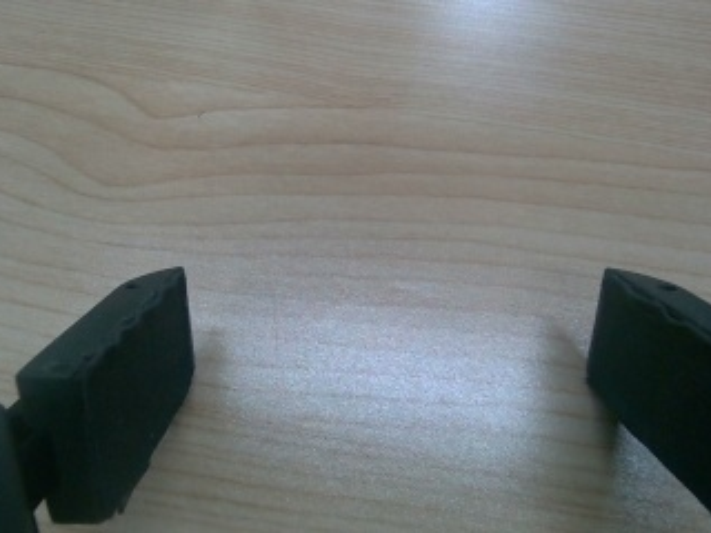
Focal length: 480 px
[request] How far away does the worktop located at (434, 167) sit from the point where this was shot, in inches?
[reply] 5.0 inches
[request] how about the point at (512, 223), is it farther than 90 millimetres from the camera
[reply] yes
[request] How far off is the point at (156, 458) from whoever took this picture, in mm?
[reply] 93 millimetres
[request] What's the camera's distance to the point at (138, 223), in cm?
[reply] 11.8 centimetres
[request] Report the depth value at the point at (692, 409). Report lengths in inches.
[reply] 2.7 inches
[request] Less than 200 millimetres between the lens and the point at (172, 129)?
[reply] yes
